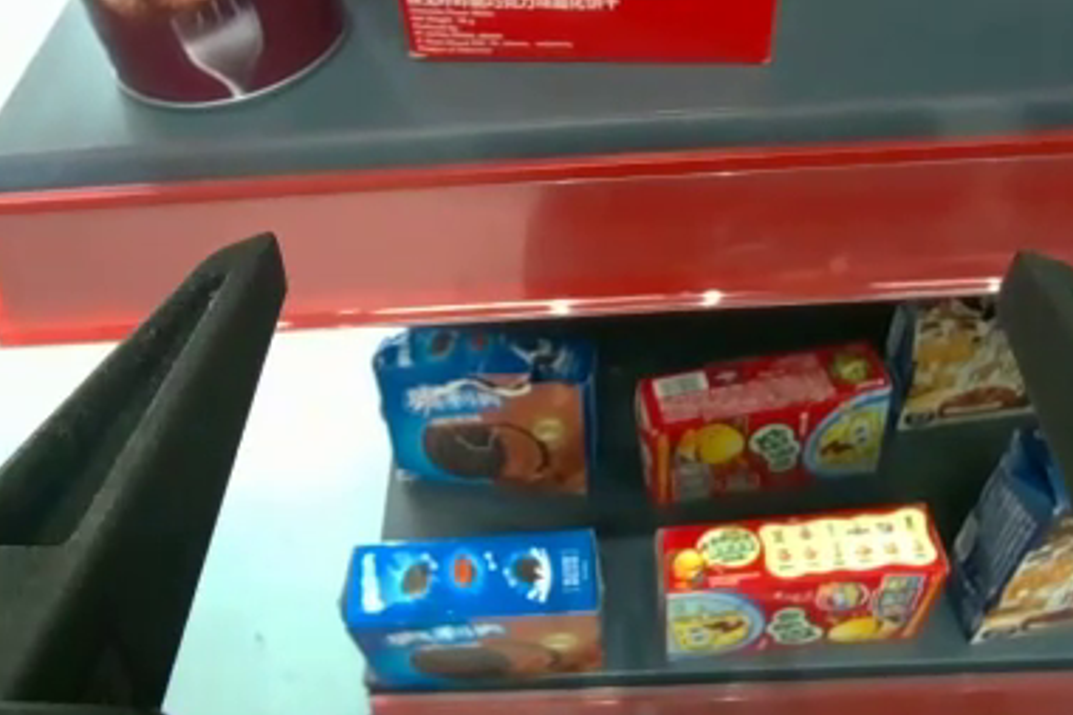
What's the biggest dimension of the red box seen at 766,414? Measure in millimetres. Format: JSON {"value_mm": 141}
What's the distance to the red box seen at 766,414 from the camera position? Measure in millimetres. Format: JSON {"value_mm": 519}
